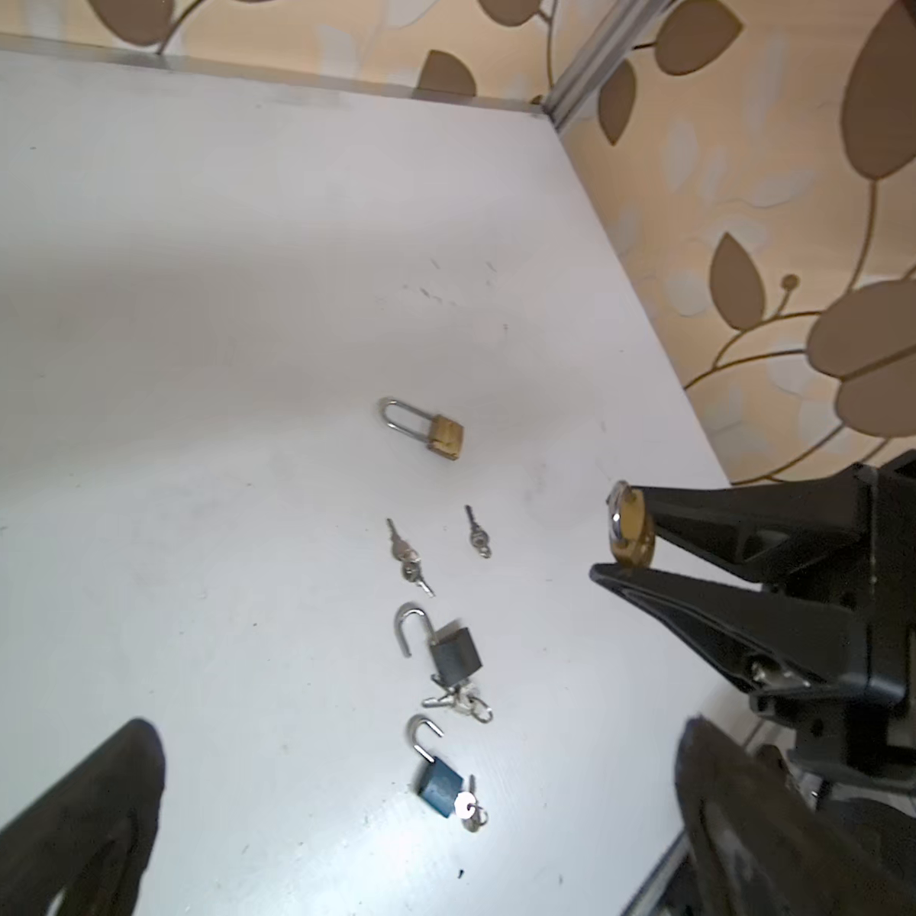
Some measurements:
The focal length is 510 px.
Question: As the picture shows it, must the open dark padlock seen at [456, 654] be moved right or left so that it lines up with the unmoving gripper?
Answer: Left

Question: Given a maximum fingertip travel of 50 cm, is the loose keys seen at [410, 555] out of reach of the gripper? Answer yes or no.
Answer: No

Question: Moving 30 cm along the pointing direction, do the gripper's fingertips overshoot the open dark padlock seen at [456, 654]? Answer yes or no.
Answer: Yes

